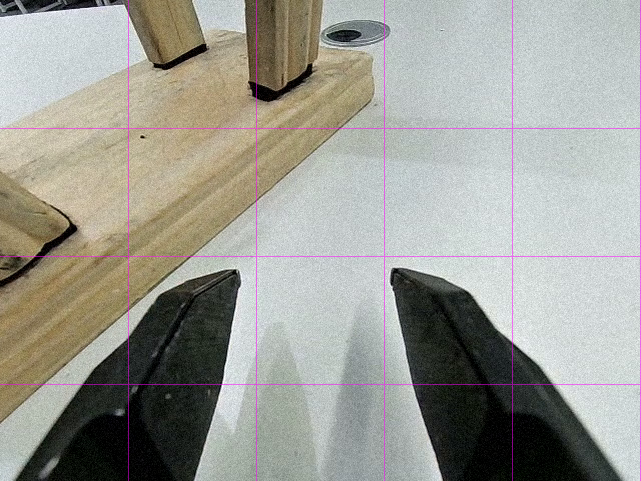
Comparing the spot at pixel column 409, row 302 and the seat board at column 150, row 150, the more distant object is the seat board at column 150, row 150.
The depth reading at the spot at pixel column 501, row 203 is 13.9 cm.
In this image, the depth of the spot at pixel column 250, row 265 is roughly 13.2 cm.
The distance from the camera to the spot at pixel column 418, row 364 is 8.3 cm.
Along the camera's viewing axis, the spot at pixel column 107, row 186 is 13.4 cm out.
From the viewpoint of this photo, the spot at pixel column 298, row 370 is 10.4 cm away.
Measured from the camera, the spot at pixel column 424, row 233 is 13.3 cm away.
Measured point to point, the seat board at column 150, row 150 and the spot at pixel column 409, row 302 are 14.1 cm apart.
